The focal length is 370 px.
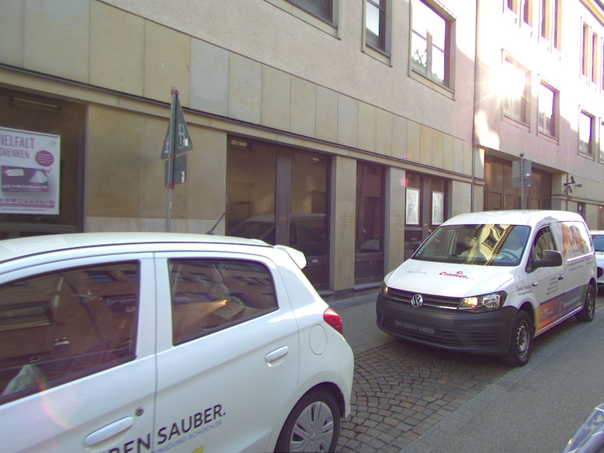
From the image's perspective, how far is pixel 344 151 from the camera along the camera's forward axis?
7.27 metres

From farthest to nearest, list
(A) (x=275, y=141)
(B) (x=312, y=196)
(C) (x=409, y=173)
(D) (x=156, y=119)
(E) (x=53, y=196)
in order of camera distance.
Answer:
(C) (x=409, y=173)
(B) (x=312, y=196)
(A) (x=275, y=141)
(D) (x=156, y=119)
(E) (x=53, y=196)

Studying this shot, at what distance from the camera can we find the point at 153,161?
487cm

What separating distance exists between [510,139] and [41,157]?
13.1m

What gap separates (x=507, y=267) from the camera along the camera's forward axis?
4.32 m

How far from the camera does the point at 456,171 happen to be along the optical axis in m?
10.4

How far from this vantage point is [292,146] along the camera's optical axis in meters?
6.61

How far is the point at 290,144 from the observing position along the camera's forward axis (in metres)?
6.54

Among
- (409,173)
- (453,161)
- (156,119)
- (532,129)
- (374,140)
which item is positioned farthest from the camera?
(532,129)

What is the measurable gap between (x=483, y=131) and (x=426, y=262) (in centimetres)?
824

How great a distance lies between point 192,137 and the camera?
5.22m

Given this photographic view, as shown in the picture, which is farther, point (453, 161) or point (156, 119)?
point (453, 161)

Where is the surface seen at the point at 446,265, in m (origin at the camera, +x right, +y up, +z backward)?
(1.81, -0.47, -4.67)

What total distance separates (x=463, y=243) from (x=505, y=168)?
865cm

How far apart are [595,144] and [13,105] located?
2343 centimetres

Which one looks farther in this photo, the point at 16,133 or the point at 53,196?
the point at 53,196

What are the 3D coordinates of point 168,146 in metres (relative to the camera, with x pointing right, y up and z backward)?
(-1.64, 0.96, -4.64)

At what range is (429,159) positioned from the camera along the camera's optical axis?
953cm

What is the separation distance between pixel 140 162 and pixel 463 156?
9058 mm

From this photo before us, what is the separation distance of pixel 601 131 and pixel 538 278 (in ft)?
65.9

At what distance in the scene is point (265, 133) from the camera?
6027 millimetres

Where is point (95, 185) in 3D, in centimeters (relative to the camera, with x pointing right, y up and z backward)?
(-243, 47, -443)

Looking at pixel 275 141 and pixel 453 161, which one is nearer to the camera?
pixel 275 141
